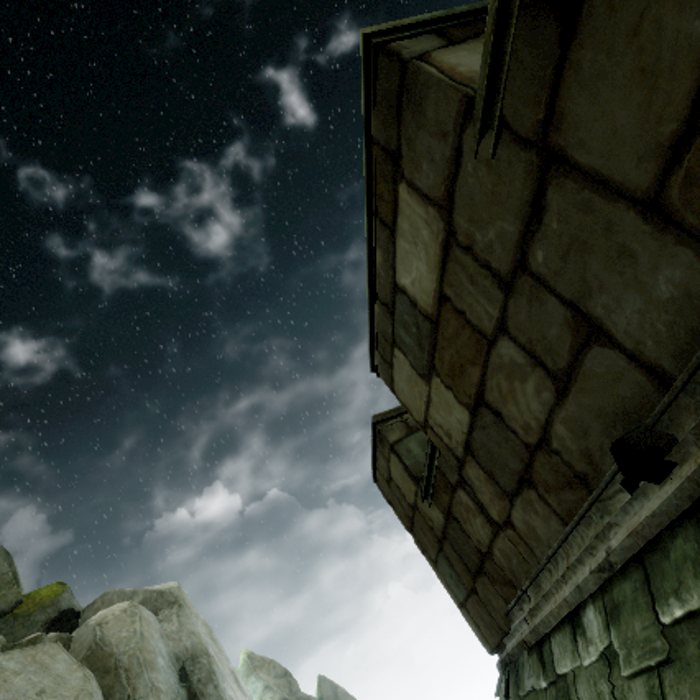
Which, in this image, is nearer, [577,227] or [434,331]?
[577,227]

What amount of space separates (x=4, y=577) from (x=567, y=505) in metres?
25.4

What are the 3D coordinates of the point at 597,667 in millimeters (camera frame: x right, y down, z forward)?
(987, 1263, 2299)

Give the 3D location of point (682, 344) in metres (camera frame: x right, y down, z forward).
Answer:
(0.99, -0.03, 1.63)

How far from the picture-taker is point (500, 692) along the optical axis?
401 cm

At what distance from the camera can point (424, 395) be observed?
3621mm

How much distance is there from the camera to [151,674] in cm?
1486

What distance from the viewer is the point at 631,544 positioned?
1940mm

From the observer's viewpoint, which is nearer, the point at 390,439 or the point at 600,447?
the point at 600,447

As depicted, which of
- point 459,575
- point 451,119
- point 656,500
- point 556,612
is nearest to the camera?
point 656,500

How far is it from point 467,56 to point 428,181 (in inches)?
20.9

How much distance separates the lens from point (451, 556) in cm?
475

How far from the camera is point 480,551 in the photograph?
4.07 meters

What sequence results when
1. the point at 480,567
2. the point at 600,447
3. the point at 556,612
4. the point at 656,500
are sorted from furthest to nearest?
1. the point at 480,567
2. the point at 556,612
3. the point at 600,447
4. the point at 656,500

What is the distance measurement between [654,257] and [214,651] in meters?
22.0

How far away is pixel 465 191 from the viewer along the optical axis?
217cm

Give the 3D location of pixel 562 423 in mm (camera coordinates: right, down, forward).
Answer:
(910, 300, 2357)

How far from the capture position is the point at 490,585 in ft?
13.7

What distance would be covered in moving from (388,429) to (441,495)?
939mm

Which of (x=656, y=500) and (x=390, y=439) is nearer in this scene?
(x=656, y=500)

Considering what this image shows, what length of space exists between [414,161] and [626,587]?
1874 mm

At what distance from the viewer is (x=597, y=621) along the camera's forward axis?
226cm

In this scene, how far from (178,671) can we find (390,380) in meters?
17.0
